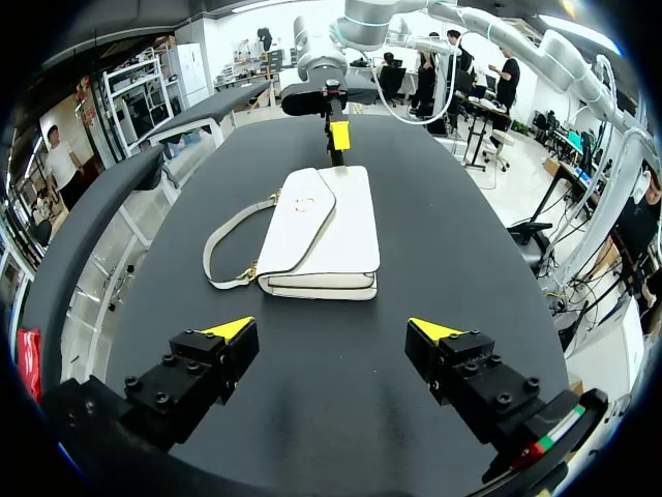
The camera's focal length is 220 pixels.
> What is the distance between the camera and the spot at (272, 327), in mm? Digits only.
235
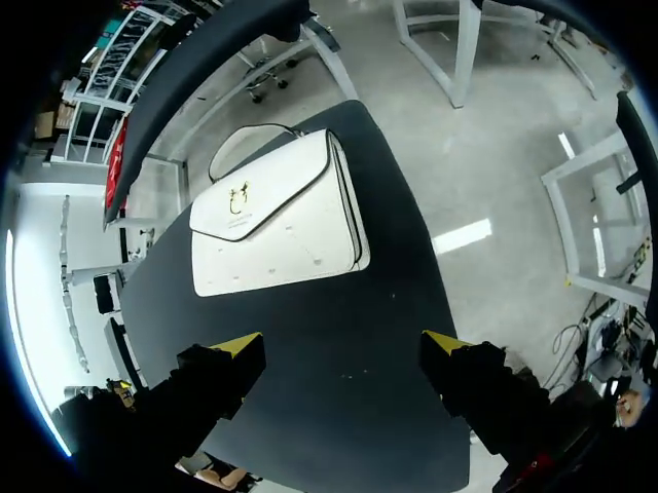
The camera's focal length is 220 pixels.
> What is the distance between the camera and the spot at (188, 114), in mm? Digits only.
1471
